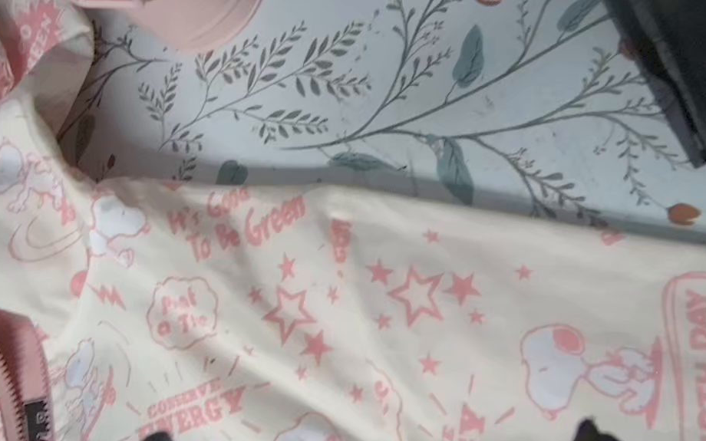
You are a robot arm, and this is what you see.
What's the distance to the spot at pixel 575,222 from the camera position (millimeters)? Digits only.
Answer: 230
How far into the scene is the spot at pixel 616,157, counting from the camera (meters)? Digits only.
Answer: 0.23
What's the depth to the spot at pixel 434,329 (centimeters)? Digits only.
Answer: 23
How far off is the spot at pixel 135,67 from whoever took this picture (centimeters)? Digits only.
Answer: 34
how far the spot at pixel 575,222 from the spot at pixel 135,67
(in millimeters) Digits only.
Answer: 285
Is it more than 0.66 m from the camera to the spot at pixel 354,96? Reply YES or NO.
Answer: NO
